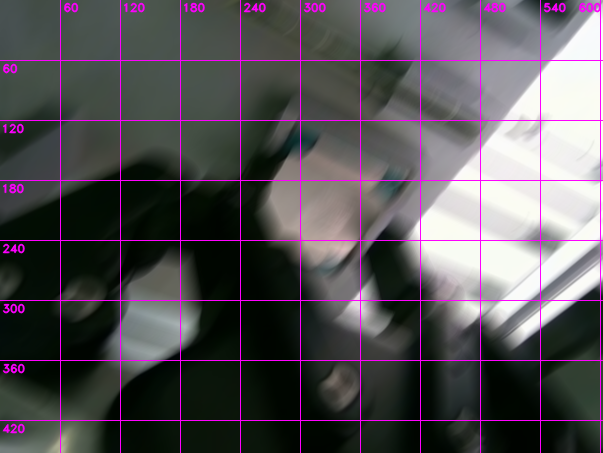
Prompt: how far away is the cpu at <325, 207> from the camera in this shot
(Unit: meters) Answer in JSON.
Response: {"answer_m": 0.145}

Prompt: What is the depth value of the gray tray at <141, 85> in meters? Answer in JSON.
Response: {"answer_m": 0.134}

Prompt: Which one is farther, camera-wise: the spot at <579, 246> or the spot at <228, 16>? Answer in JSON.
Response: {"answer": "spot at <579, 246>"}

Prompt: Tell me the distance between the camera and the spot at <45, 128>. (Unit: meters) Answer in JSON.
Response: {"answer_m": 0.128}

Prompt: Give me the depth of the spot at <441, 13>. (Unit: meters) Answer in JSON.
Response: {"answer_m": 0.117}

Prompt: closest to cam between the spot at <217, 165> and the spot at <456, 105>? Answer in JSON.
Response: {"answer": "spot at <456, 105>"}

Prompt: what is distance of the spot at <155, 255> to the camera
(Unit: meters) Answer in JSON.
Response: {"answer_m": 0.097}

